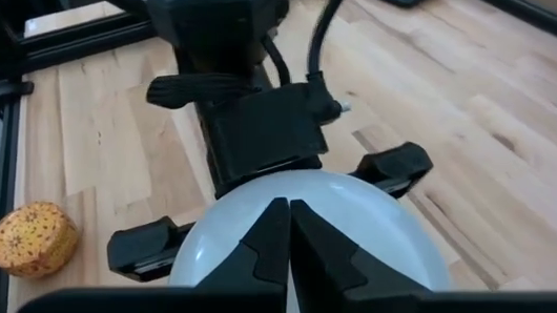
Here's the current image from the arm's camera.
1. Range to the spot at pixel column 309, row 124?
Roughly 5.7 in.
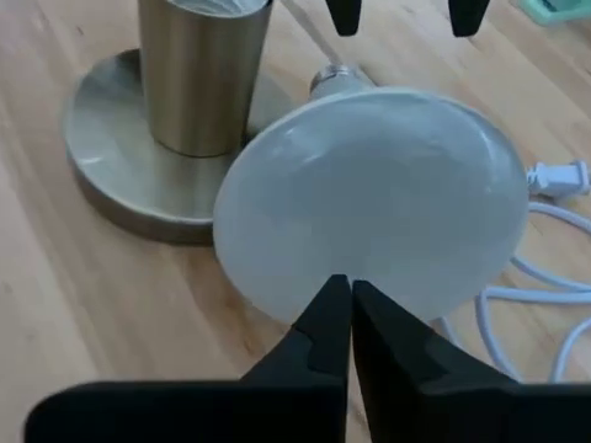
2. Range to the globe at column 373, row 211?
Roughly 4.7 in.
